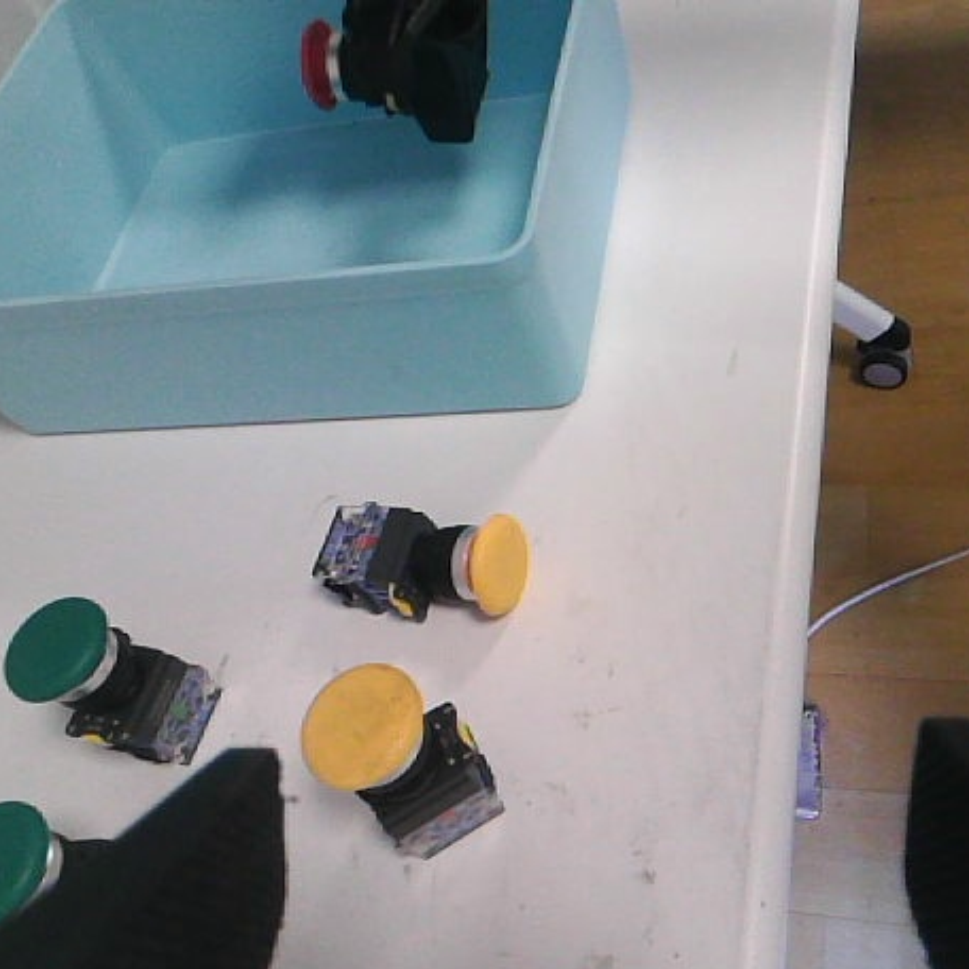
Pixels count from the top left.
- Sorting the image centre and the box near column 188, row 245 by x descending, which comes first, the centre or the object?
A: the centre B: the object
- A
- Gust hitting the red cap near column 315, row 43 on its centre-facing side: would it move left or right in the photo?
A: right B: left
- B
